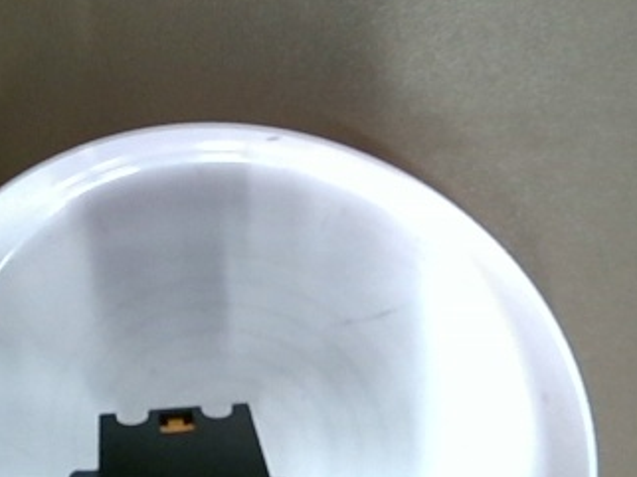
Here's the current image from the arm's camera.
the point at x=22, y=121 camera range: 193 millimetres
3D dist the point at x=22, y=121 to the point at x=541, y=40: 131 millimetres
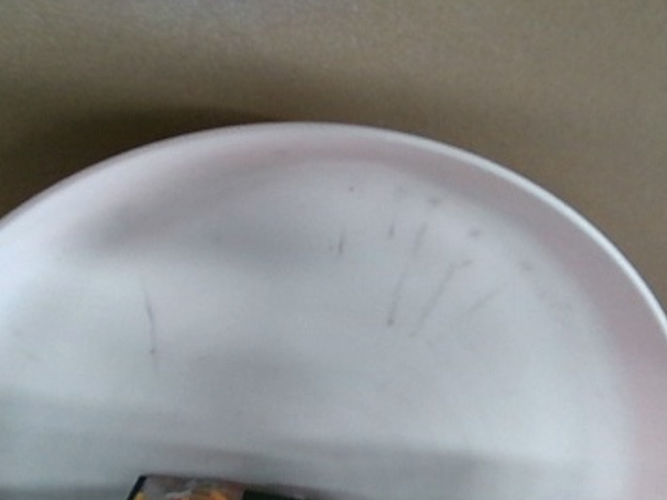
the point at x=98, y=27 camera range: 141 millimetres
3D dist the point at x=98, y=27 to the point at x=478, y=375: 110 millimetres
